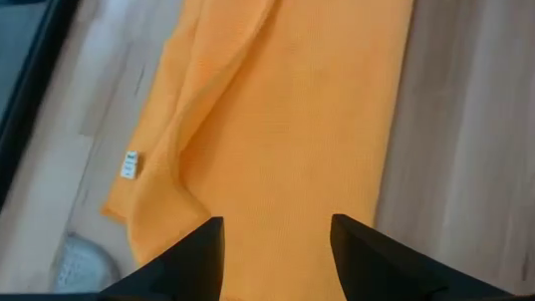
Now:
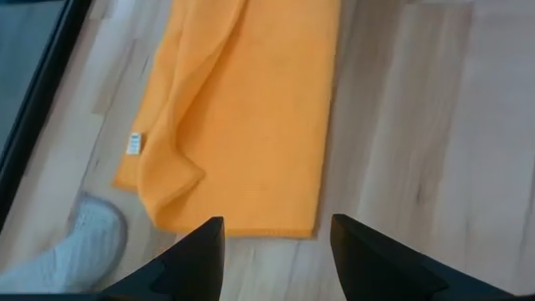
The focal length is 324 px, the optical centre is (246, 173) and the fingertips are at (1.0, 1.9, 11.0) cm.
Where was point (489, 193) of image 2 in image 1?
out of view
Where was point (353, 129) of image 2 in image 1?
[418, 165]
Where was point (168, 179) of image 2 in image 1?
[167, 219]
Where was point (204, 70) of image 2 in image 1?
[220, 81]
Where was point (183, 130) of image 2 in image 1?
[189, 157]
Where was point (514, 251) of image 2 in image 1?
out of view
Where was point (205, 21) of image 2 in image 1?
[225, 20]
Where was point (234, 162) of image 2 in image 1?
[251, 204]
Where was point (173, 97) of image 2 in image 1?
[179, 115]
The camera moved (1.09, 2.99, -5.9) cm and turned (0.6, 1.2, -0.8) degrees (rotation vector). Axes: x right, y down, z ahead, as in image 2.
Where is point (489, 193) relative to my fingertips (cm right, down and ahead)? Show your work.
Match in image 1: out of view, so can't triangulate
Depth by eye ≈ 18.6 cm
Right of the camera ≈ 14.2 cm
Down from the camera ≈ 1.2 cm
Offset = (right, down, depth) - fingertips = (14.2, 1.2, 18.6) - (1.0, 1.9, 11.0) = (13.2, -0.7, 7.6) cm
Would closing now pinch that exact spot? no
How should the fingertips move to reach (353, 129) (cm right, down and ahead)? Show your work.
Match in image 1: (418, 165)
Lens distortion: small
Corrected for the turn = (418, 165) rotated by (-0.6, -1.2, 0.8) degrees = (409, 171)
Parallax in x = 409 - 353 = 56 px
Pixels from centre = 409 - 246 = 163 px
Depth = (focal length * move right - pixels from centre * move ahead) / parallax = (324 * 1.09 - 163 * (-5.9)) / 56 = (353.16 - (-961.7)) / 56 = 1314.86 / 56 = 23.5 cm
Right of the camera = (x - centre x) * depth / focal length = (353 - 246) * 23.5 / 324 = 7.8 cm
Down from the camera = (y - centre y) * depth / focal length = (129 - 173) * 23.5 / 324 = -3.2 cm
Offset = (right, down, depth) - fingertips = (7.8, -3.2, 23.5) - (1.0, 1.9, 11.0) = (6.8, -5.1, 12.5) cm
Would closing now pinch that exact spot? no
